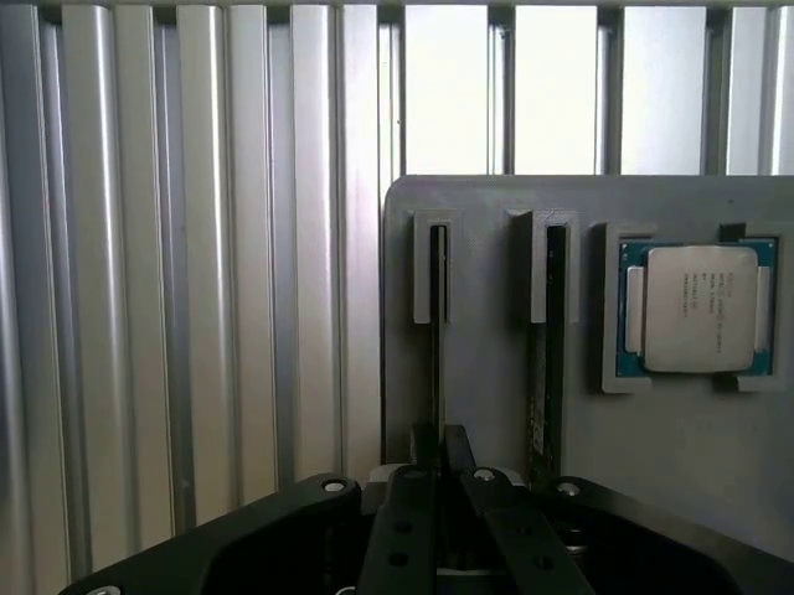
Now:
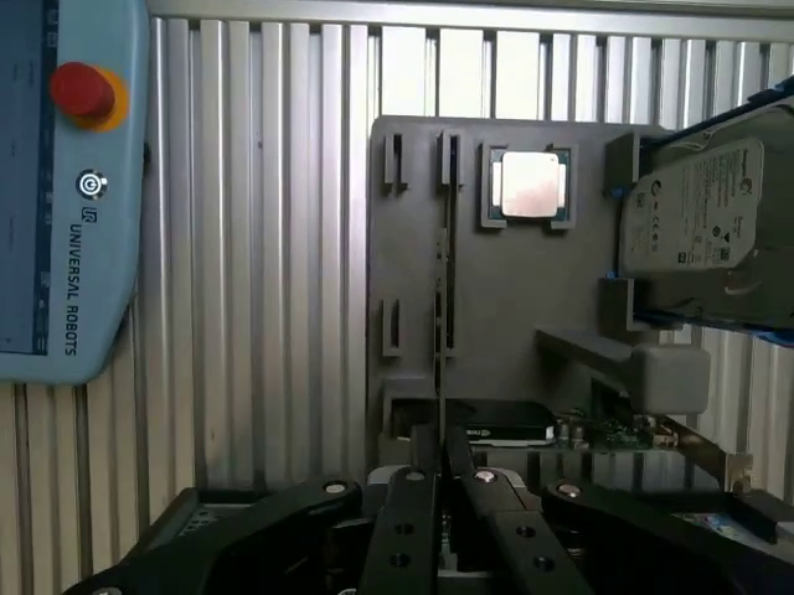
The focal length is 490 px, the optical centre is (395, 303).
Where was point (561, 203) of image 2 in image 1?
[760, 344]
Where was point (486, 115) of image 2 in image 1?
[602, 166]
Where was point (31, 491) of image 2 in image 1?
out of view
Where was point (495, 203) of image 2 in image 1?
[630, 348]
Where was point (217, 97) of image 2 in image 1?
[101, 146]
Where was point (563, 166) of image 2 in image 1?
[766, 271]
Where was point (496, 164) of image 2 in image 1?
[634, 270]
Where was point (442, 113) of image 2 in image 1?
[519, 165]
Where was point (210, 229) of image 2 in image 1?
[97, 388]
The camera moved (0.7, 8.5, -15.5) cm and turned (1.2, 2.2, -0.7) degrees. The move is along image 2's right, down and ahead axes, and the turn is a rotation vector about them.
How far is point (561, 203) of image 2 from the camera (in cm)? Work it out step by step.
Match in image 1: (760, 344)
Lens distortion: small
Corrected for the turn = (760, 344) rotated by (-1.2, -2.2, 0.7) degrees = (732, 357)
Parallax in x = 732 - 561 = 171 px
Pixels from centre = 732 - 395 = 337 px
Depth = (focal length * move right - pixels from centre * move ahead) / parallax = (490 * 0.7 - 337 * (-15.5)) / 171 = (343 - (-5223.5)) / 171 = 5566.5 / 171 = 32.6 cm
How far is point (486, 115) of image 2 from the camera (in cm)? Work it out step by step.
Match in image 1: (602, 166)
Lens distortion: small
Corrected for the turn = (602, 166) rotated by (-1.2, -2.2, 0.7) degrees = (581, 181)
Parallax in x = 581 - 486 = 95 px
Pixels from centre = 581 - 395 = 186 px
Depth = (focal length * move right - pixels from centre * move ahead) / parallax = (490 * 0.7 - 186 * (-15.5)) / 95 = (343 - (-2883)) / 95 = 3226 / 95 = 34.0 cm
